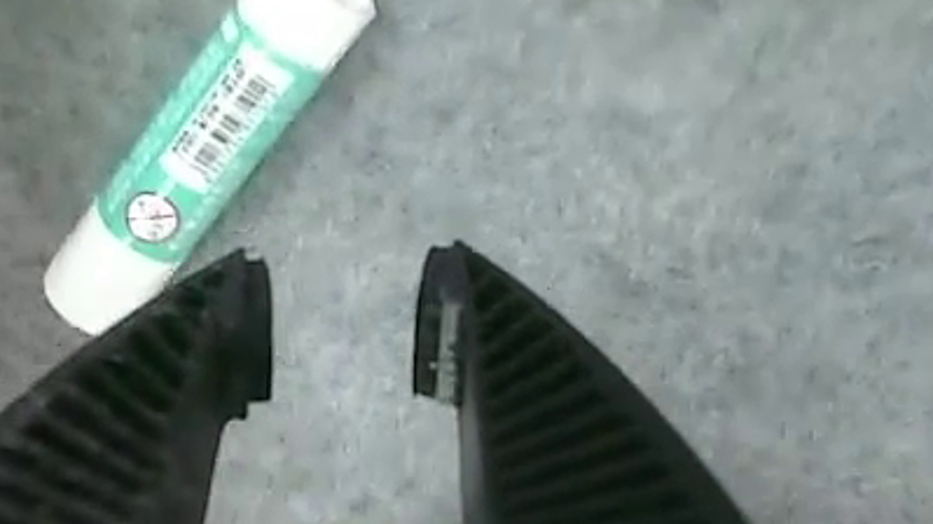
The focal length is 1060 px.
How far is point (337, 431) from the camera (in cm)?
23.1
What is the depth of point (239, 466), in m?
0.237
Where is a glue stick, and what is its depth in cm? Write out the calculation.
Pixel: (213, 132)
Opposite edges: (160, 111), (249, 176)
Size in the image = √((249 − 160)² + (176 − 111)²) = 110 px
True size ≈ 1.9 cm
Depth = focal length × true size / size in the image = 1060 × 1.9 / 110 = 18.3 cm
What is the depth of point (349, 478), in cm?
23.7
